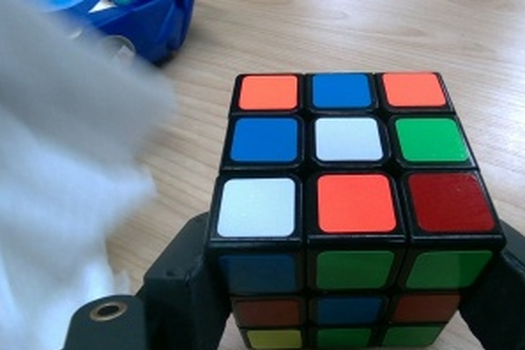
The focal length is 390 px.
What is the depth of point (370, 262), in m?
0.07
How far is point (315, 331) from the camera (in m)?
0.09
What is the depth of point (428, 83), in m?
0.09
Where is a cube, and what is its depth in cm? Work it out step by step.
Position in the image: (352, 213)
Opposite edges: (211, 211), (494, 211)
Size in pixels = 494 - 211 = 283 px
Actual size: about 5.0 cm
Distance = focal length * actual size / size in pixels = 390 * 5.0 / 283 = 6.9 cm
